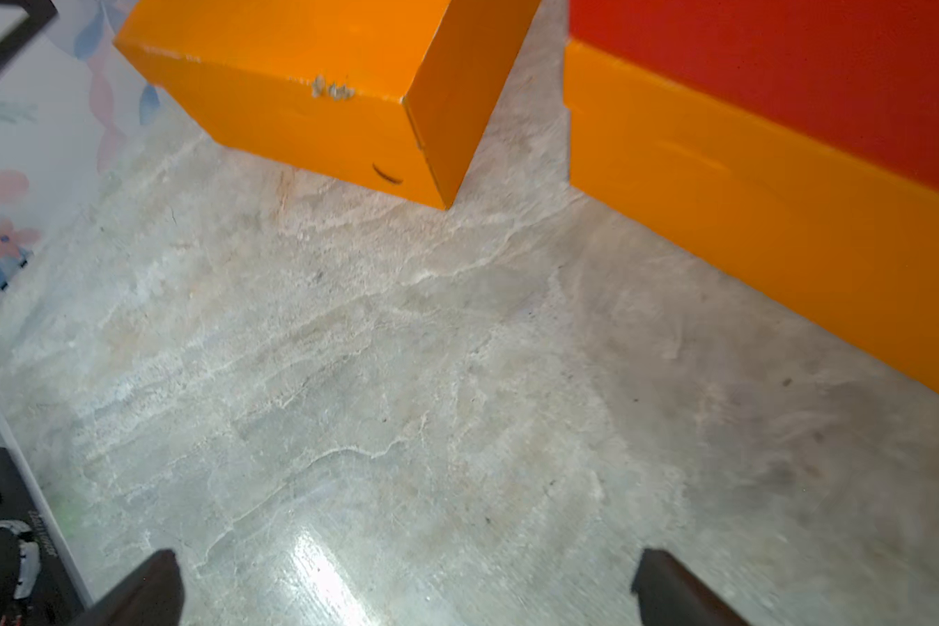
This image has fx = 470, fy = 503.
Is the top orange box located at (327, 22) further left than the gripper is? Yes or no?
yes
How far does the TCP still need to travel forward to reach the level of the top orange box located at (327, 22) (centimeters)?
~28.7cm
